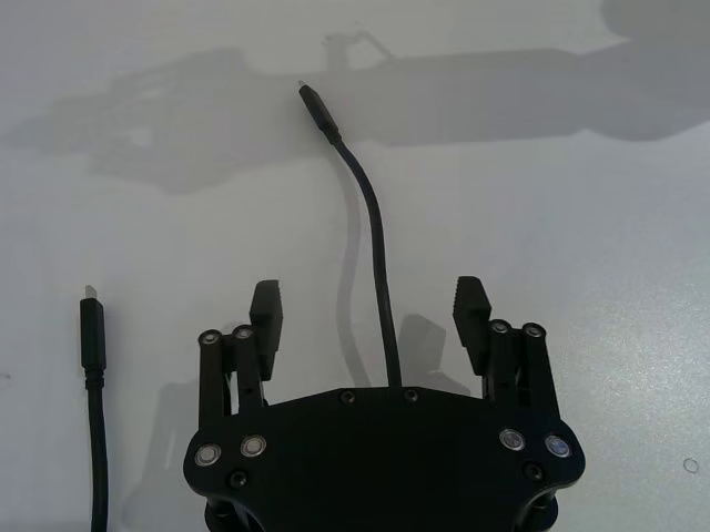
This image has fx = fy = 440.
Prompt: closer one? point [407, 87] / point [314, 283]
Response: Pretty sure it's point [314, 283].

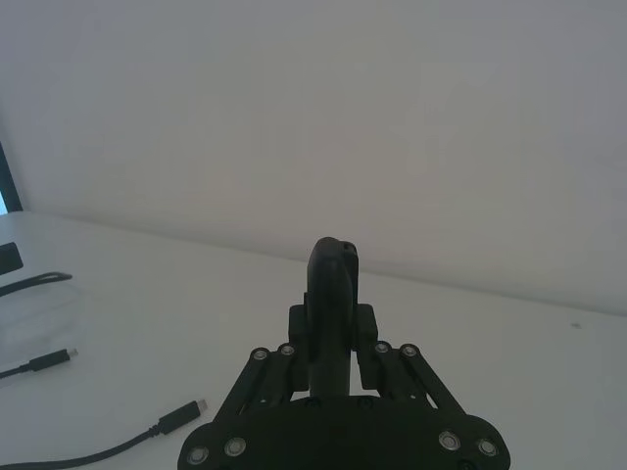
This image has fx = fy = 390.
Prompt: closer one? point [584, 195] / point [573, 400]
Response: Pretty sure it's point [573, 400].

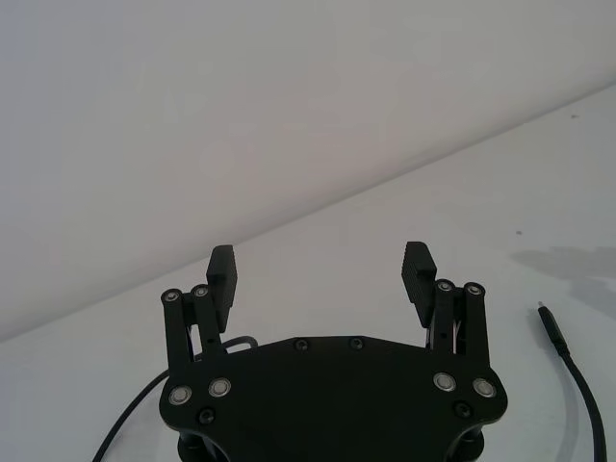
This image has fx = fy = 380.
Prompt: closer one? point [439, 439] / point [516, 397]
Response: Pretty sure it's point [439, 439].

